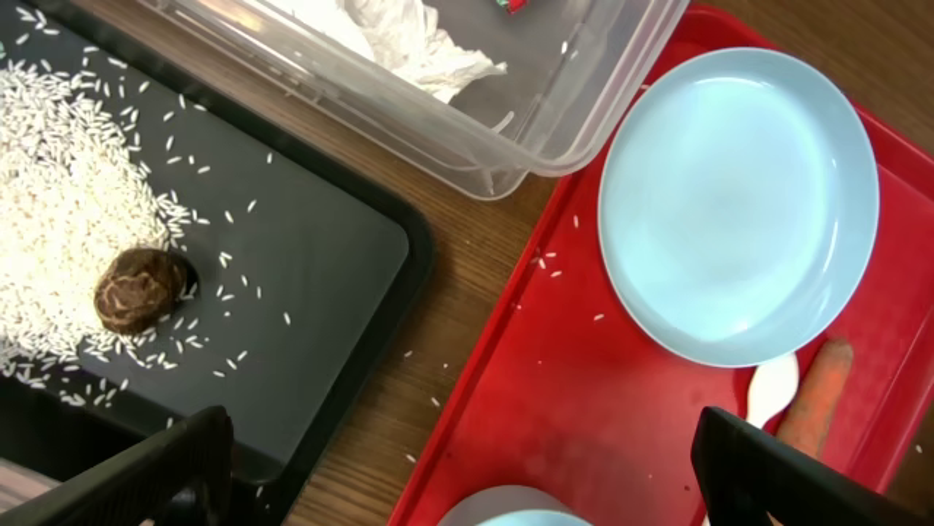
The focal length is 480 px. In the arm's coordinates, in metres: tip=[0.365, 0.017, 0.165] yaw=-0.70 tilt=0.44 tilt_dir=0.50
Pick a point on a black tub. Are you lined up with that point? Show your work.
Black tub: at (292, 263)
Spot straight below the gripper: (414, 309)
Gap right in the picture ≈ -0.065 m
Gap up in the picture ≈ 0.025 m
Picture right, in the arm's axes = (cos(yaw), sin(yaw)) = (cos(-0.70), sin(-0.70)) = (0.765, -0.644)
Picture up, in the arm's axes = (-sin(yaw), cos(yaw)) = (0.644, 0.765)
Move = gap right * picture right + gap up * picture up = -0.065 * (0.765, -0.644) + 0.025 * (0.644, 0.765) = (-0.034, 0.061) m
Target = tip + move = (0.365, 0.017) + (-0.034, 0.061) = (0.331, 0.078) m
Length of the move = sqrt((-0.034)^2 + 0.061^2) = 0.070 m
Lined up (within 0.02 m)? 0.070 >= 0.02, so no
